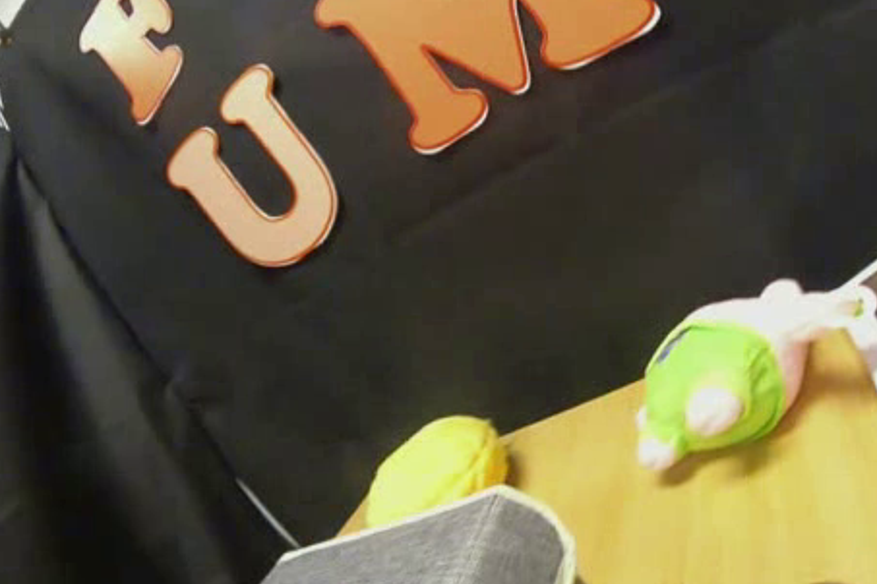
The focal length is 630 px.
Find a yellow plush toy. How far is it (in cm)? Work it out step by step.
Location: (446, 467)
Edges: (372, 486), (500, 441)
Size in the image = sqrt((500 - 372)^2 + (486 - 441)^2) = 136 px
Actual size ≈ 13.9 cm
Distance from the camera = focal length * actual size / size in the image = 630 * 13.9 / 136 = 64.4 cm
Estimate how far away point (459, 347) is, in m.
0.875
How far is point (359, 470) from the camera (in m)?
1.060
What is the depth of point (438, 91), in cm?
70.5
